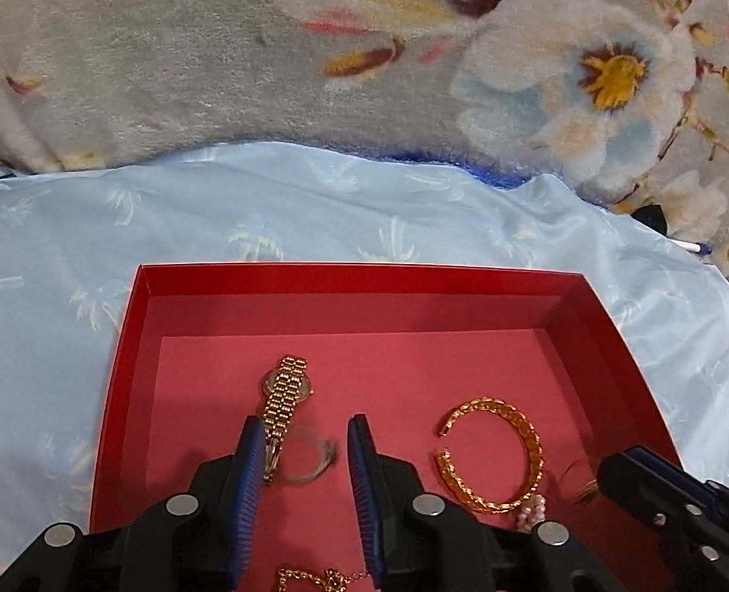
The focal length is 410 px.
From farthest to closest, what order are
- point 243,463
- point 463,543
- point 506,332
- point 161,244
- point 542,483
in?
point 506,332, point 161,244, point 542,483, point 243,463, point 463,543

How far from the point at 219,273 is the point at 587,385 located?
0.21 meters

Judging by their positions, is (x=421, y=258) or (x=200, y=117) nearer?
(x=421, y=258)

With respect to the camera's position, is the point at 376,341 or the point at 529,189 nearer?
the point at 376,341

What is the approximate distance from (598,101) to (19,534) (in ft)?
1.48

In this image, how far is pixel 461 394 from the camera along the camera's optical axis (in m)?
0.21

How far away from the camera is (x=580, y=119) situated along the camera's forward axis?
289 mm

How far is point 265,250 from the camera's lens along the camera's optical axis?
226mm

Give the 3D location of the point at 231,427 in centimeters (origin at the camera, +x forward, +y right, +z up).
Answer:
(16.8, -5.7, -5.8)

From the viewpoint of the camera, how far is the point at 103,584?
54 mm

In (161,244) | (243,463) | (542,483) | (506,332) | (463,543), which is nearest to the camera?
(463,543)

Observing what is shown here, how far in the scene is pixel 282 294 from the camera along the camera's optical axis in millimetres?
190

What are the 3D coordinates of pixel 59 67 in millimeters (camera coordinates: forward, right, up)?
(205, -211, 173)

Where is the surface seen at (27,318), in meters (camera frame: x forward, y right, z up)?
(0.167, -0.178, -0.010)

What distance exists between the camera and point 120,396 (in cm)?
12.6

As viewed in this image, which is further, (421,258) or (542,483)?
(421,258)

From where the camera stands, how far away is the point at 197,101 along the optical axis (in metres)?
0.26

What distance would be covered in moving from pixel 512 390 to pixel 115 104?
331 mm

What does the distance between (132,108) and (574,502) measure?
382 mm

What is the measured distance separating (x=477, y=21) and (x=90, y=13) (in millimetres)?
258

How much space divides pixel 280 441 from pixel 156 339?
0.08 meters

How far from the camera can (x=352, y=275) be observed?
0.627 feet

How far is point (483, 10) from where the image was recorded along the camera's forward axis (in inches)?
8.62
